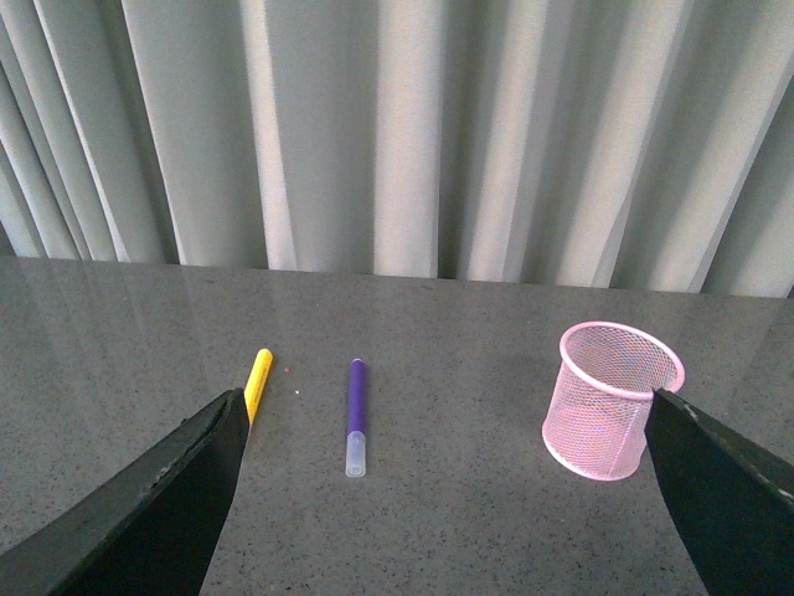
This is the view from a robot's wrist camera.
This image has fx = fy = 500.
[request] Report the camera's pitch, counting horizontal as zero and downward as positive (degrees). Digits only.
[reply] 30
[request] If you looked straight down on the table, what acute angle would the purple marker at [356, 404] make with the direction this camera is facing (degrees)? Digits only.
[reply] 4
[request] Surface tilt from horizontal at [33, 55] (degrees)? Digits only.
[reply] 82
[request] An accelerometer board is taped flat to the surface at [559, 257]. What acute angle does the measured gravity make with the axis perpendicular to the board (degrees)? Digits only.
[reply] 85
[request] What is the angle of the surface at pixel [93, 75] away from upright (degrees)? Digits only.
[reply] 4
